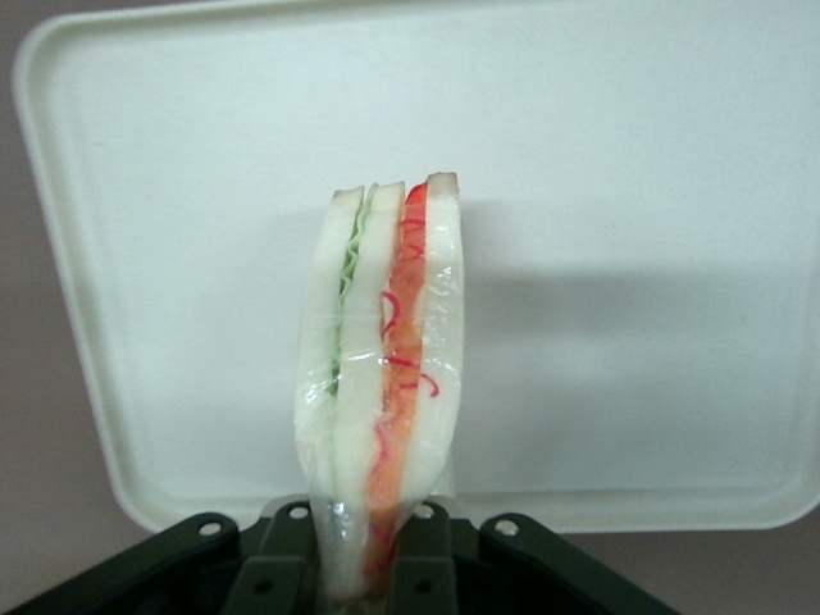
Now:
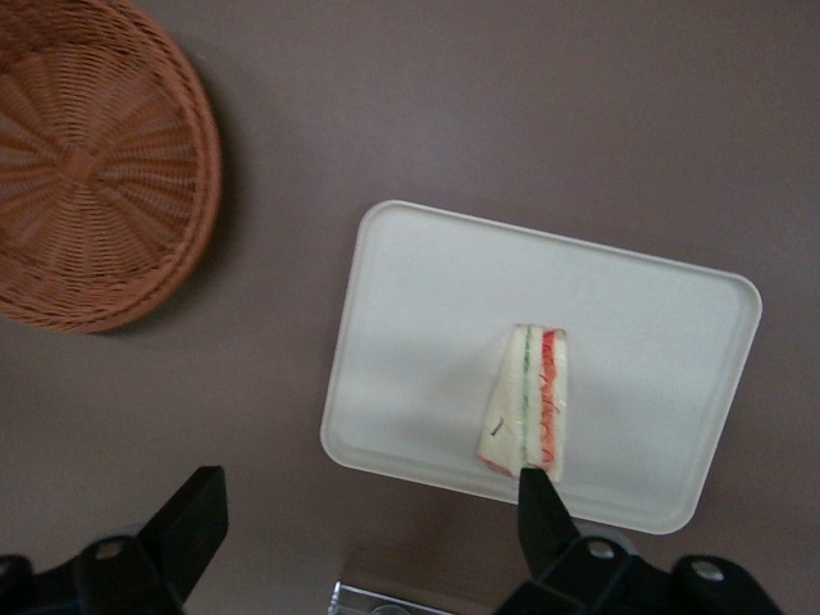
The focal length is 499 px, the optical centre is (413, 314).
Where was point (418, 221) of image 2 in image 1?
[130, 52]
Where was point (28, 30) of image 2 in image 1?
out of view
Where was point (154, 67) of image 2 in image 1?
out of view
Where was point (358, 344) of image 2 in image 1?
[121, 324]
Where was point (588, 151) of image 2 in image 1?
out of view
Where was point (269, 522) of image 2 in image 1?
out of view
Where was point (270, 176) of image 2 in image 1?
out of view
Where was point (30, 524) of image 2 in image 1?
out of view
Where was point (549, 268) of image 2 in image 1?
[414, 68]
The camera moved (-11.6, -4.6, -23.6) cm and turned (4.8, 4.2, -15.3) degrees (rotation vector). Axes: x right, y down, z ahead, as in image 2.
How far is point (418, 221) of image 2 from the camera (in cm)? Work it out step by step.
Match in image 1: (130, 52)
Lens distortion: small
With the camera's turn undone = (130, 52) rotated by (-4.8, -4.2, 15.3) degrees = (169, 25)
Shift in x = 169 - 418 = -249 px
Pixels from centre = 169 - 413 = -244 px
Depth = (focal length × move right - pixels from centre × move ahead) / shift = (499 × (-11.6) - (-244) × (-23.6)) / (-249) = (-5788.4 - 5758.4) / (-249) = -11546.8 / (-249) = 46.4 cm
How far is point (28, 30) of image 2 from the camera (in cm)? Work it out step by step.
Match in image 1: out of view, so can't triangulate
Depth by eye ≈ 42.8 cm
